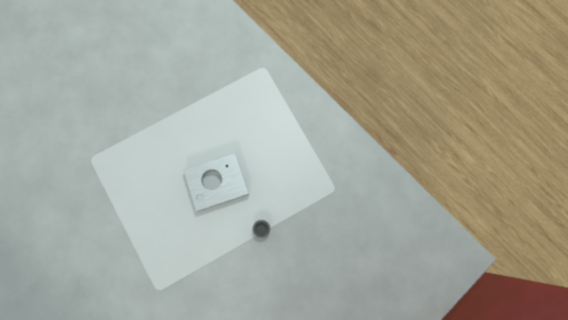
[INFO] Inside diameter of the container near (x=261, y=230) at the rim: 2.3 cm
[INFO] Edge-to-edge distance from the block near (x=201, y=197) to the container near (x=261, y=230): 5.0 cm
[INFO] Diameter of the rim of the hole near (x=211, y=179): 3.7 cm
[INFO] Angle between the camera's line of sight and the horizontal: 81°
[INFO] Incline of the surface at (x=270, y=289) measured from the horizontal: 0°
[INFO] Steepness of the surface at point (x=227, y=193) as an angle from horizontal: 0°
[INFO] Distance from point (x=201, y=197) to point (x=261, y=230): 12.1 cm
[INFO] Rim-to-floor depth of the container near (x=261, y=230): 1.2 cm
